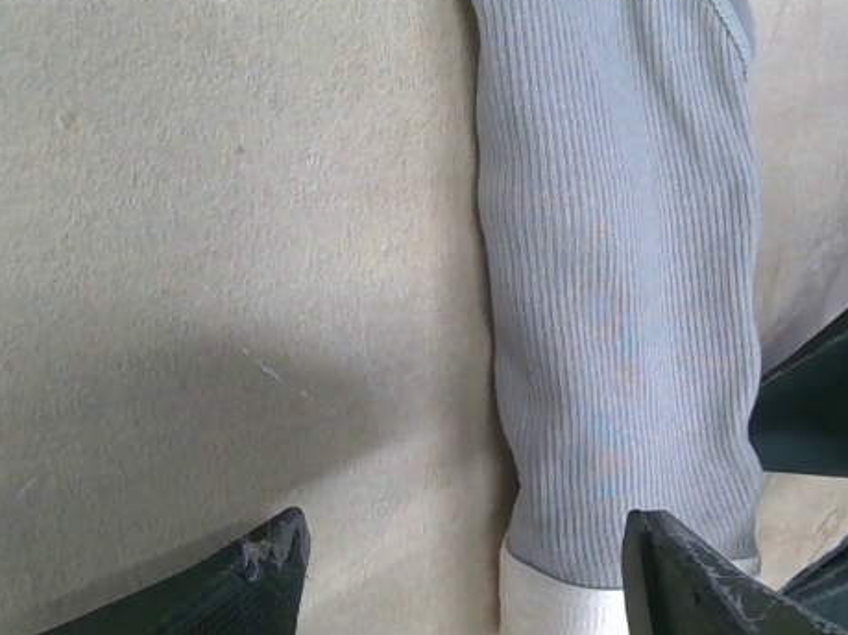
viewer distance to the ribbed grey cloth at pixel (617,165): 16 cm
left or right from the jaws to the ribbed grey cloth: right
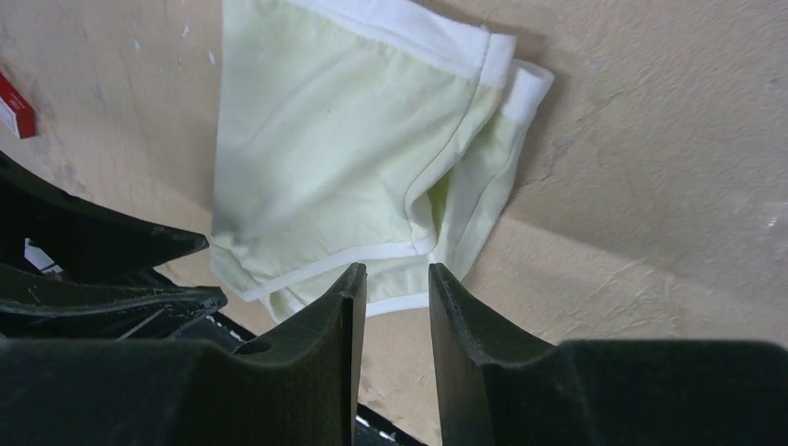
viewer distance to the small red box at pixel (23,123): 38 cm
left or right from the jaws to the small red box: left
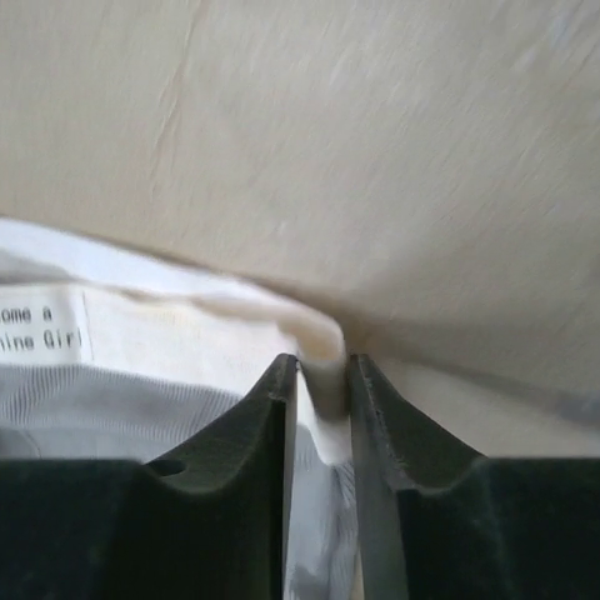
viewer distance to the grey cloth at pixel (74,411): 23 cm
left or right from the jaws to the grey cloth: left
